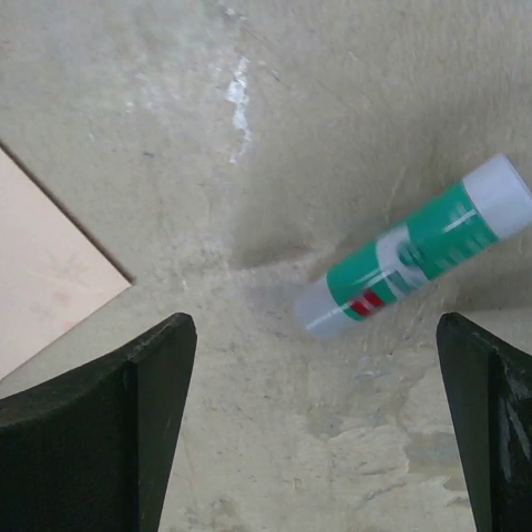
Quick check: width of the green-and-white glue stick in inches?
~0.7 inches
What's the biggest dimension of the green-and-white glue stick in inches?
~3.1 inches
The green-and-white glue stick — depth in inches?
~4.7 inches
